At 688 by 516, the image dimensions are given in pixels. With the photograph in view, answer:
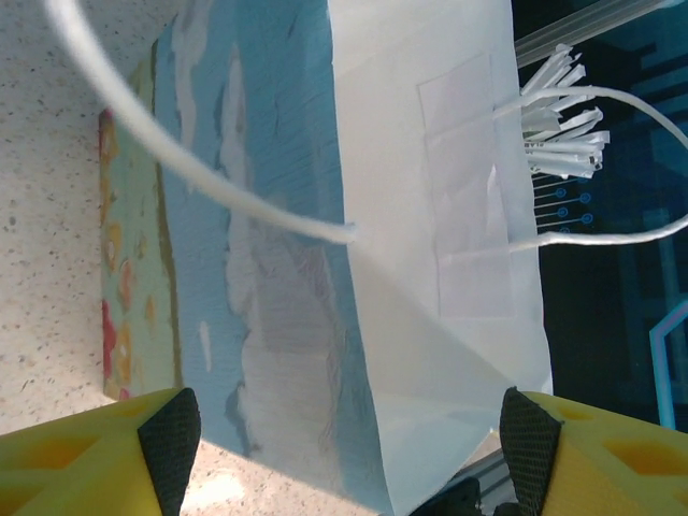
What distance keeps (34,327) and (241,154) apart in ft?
0.746

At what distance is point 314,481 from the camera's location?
5.01 inches

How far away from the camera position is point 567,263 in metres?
0.747

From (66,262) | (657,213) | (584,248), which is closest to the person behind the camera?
(66,262)

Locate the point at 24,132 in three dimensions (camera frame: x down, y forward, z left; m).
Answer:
(-0.085, 0.281, 0.217)

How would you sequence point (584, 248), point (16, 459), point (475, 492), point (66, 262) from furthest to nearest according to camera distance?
point (584, 248), point (475, 492), point (66, 262), point (16, 459)

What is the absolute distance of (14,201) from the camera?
27.3 centimetres

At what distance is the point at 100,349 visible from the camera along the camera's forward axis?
29.8cm

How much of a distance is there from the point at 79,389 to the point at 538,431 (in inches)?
12.16

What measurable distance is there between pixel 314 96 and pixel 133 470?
0.094m

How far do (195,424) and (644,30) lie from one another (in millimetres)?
895

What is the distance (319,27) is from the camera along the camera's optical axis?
0.110 meters

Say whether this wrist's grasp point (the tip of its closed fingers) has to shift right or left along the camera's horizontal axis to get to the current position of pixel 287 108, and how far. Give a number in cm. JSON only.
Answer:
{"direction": "left", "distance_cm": 1.8}

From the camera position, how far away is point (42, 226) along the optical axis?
28.2 cm

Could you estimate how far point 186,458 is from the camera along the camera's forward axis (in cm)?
8.7

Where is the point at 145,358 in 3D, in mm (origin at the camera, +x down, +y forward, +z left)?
(56, 231, 110)

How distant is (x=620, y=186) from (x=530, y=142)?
29.5 centimetres

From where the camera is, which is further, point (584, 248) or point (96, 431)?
point (584, 248)

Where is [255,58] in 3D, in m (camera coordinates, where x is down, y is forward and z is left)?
(-0.065, 0.135, 0.029)

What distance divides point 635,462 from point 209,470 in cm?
34.9

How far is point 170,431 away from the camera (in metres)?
0.079

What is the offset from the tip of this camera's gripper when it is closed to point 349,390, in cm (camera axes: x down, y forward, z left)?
(0.2, 1.9, 0.0)

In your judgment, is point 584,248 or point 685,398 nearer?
point 685,398

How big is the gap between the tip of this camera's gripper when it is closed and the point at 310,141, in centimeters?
7.1

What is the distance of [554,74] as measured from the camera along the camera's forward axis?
1.561ft

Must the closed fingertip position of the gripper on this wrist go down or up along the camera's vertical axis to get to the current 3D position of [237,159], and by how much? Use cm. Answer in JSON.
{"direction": "up", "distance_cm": 6.9}

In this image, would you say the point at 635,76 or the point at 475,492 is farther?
the point at 635,76
